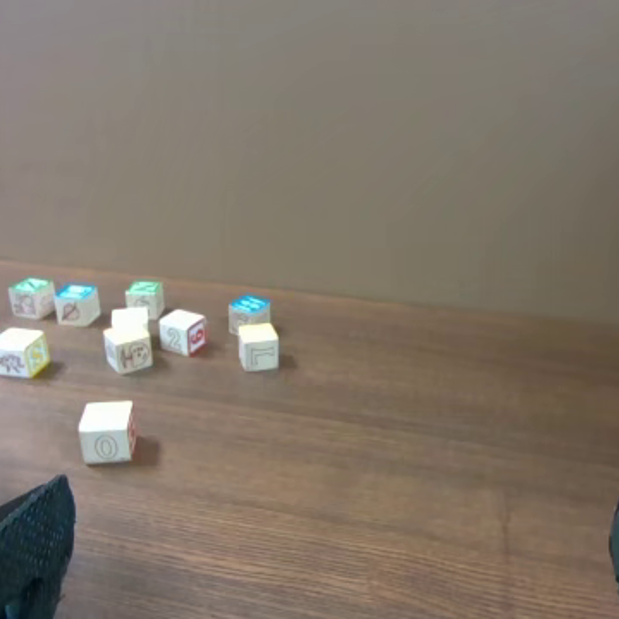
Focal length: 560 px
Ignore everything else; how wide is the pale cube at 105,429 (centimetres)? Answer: About 3 cm across.
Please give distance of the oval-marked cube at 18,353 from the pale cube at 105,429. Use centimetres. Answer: 15 cm
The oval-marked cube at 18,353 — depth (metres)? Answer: The depth is 0.45 m.
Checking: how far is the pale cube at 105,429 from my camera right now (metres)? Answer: 0.36 m from the camera.
